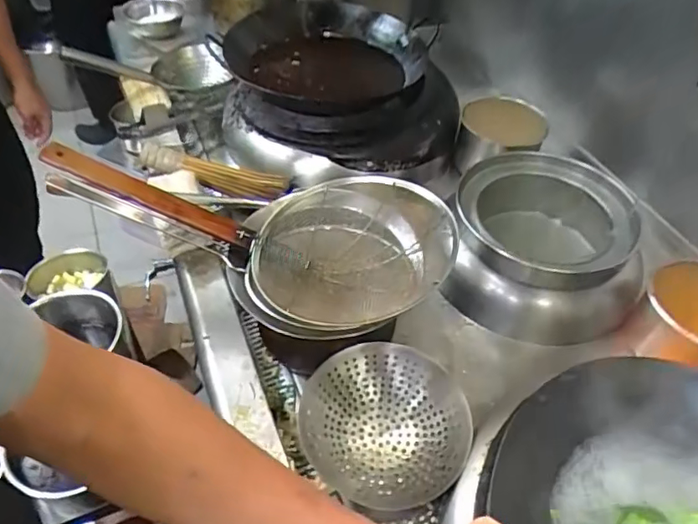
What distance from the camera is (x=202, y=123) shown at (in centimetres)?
131.4

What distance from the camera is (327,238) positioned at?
2.826 feet

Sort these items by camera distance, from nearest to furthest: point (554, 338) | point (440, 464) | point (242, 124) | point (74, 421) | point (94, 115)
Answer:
point (74, 421)
point (440, 464)
point (554, 338)
point (242, 124)
point (94, 115)

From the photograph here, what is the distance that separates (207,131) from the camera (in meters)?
1.305

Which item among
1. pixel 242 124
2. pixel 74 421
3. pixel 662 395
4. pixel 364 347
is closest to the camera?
pixel 74 421

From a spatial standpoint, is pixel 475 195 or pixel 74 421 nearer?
pixel 74 421

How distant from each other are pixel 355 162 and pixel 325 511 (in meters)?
0.796

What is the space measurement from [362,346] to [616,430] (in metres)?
0.342

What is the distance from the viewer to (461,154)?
1.129 metres

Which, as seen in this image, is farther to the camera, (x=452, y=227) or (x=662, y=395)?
(x=452, y=227)

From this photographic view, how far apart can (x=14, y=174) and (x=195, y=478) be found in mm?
1239

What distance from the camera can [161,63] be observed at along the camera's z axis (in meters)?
1.427

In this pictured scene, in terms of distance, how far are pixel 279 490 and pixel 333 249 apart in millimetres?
492

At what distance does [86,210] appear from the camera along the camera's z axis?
2.051 meters

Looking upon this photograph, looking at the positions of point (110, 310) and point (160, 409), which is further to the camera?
point (110, 310)

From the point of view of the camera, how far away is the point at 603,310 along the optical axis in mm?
908

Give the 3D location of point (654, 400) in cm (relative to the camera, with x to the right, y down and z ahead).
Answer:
(36.1, 16.3, 65.3)

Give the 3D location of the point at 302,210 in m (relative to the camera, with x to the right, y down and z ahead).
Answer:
(-0.073, -0.081, 0.876)

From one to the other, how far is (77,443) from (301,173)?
0.818 metres

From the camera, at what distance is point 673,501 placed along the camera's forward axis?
63.5 centimetres

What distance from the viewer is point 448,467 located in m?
0.720

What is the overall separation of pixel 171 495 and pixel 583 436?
0.481 meters

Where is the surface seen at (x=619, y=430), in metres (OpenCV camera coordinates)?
(0.320, 0.200, 0.655)
